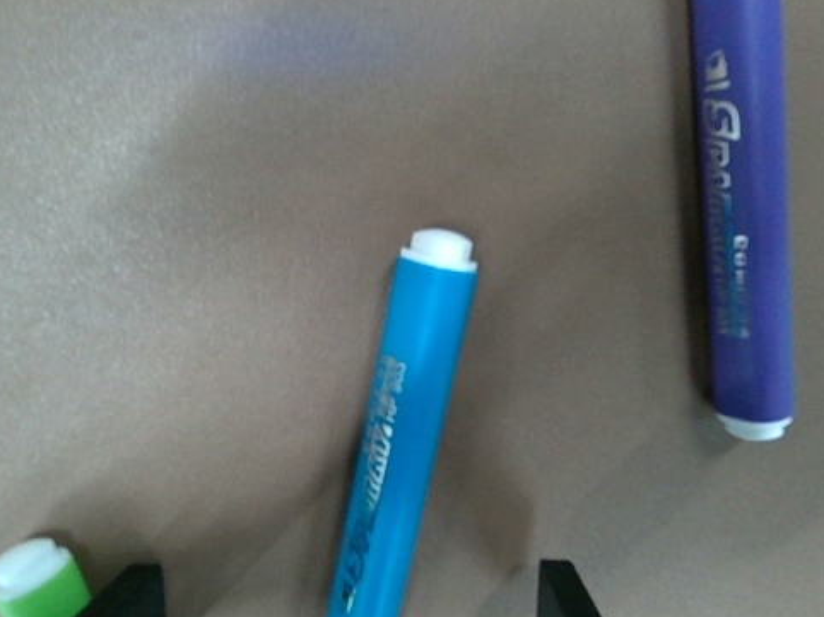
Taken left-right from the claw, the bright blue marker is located 0.009 meters to the right.
